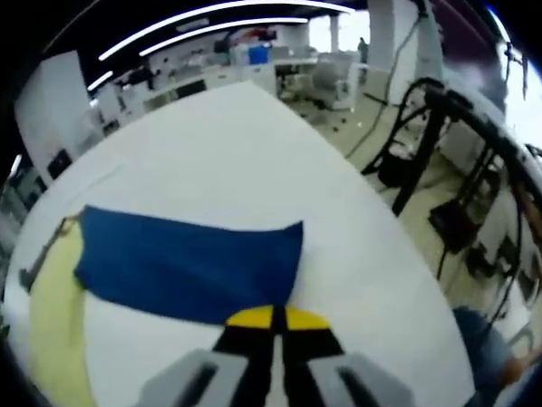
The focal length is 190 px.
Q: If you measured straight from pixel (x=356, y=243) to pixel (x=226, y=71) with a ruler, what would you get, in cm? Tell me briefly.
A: Around 230.0 cm.
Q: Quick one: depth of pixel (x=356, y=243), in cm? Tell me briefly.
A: About 16.8 cm from the camera.
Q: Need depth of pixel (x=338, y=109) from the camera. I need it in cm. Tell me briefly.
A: 242.1 cm or so.
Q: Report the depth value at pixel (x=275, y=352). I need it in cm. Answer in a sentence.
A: Pixel (x=275, y=352) sits about 11.0 cm away.
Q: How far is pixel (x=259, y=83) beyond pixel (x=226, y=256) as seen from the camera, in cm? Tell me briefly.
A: Something like 175.4 cm.
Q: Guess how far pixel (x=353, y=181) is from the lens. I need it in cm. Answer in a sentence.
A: It's 22.8 cm away.
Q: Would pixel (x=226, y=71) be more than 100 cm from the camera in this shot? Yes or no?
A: yes
